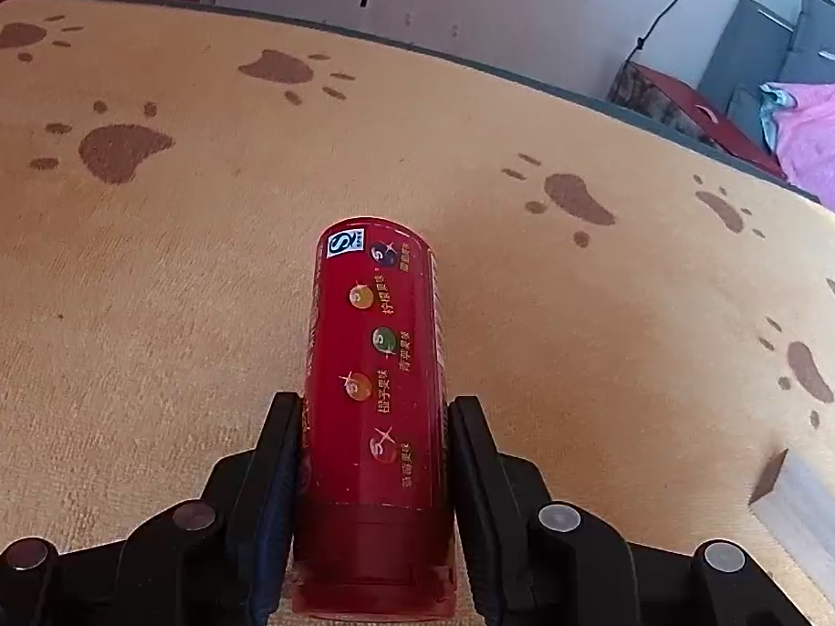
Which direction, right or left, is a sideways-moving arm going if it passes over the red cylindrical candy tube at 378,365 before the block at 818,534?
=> Right
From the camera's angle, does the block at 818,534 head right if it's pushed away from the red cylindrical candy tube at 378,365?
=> Yes
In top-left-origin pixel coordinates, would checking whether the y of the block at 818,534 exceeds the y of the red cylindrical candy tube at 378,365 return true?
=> Yes
